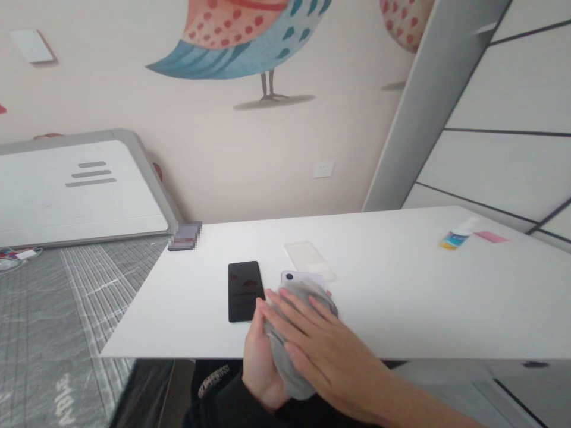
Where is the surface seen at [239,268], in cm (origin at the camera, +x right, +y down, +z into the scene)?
(-10.9, 16.8, 42.5)

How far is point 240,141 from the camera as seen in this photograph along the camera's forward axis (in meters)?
0.874

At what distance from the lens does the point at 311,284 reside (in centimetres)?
31.1

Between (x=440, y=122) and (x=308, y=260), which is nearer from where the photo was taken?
(x=308, y=260)

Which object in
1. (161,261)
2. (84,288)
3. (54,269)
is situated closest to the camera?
(161,261)

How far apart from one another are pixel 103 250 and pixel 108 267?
6.47 inches

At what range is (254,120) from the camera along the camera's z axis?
0.852 metres

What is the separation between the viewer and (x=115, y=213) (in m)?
0.678

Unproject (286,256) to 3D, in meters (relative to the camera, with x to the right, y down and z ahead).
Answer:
(-0.001, 0.140, 0.474)

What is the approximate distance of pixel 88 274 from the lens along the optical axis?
0.575 metres

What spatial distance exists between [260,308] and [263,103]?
84.8 cm

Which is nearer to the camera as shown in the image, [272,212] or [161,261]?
[161,261]

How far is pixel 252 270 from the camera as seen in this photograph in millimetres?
422

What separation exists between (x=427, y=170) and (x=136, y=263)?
1.246 m

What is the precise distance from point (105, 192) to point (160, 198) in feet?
0.691

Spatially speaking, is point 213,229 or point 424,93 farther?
point 424,93

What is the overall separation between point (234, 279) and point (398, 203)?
2.946 ft

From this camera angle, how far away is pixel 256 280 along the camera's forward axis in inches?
15.71

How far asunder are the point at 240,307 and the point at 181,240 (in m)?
0.306

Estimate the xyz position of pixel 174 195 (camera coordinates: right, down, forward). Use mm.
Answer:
(-564, -125, 865)

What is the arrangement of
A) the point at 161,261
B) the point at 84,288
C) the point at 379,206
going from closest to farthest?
1. the point at 161,261
2. the point at 84,288
3. the point at 379,206

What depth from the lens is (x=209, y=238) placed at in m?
0.530

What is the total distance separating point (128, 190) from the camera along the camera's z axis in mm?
628
